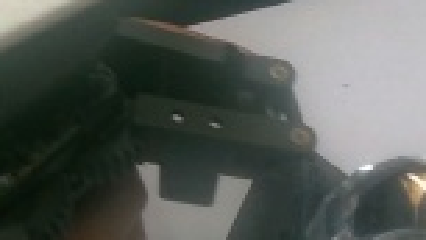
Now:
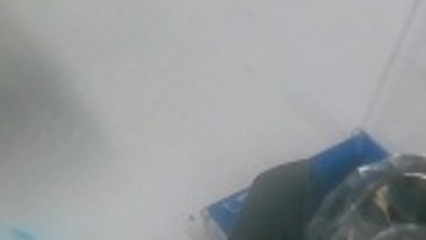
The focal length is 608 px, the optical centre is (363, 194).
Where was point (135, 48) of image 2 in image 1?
[384, 145]
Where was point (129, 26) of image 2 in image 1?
[376, 119]
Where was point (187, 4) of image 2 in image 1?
out of view
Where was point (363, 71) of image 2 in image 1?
out of view
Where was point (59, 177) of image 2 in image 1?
out of view
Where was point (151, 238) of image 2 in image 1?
out of view
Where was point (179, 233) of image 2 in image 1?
out of view
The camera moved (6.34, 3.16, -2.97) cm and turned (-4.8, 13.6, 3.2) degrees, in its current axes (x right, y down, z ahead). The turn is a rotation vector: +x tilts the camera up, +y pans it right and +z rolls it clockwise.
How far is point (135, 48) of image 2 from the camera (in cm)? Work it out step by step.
Match in image 1: (384, 145)
Lens distortion: small
With the camera's turn undone = (384, 145) rotated by (4.8, -13.6, -3.2) degrees = (233, 94)
Shift in x = 233 - 135 = 98 px
Pixels from centre = 233 - 363 = -130 px
Depth = (focal length * move right - pixels from centre * move ahead) / shift = (608 * 6.34 - (-130) * (-2.97)) / 98 = (3854.72 - 386.1) / 98 = 3468.62 / 98 = 35.4 cm
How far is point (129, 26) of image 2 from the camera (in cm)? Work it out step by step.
Match in image 1: (376, 119)
Lens distortion: small
With the camera's turn undone = (376, 119) rotated by (4.8, -13.6, -3.2) degrees = (223, 67)
Shift in x = 223 - 129 = 94 px
Pixels from centre = 223 - 363 = -140 px
Depth = (focal length * move right - pixels from centre * move ahead) / shift = (608 * 6.34 - (-140) * (-2.97)) / 94 = (3854.72 - 415.8) / 94 = 3438.92 / 94 = 36.6 cm
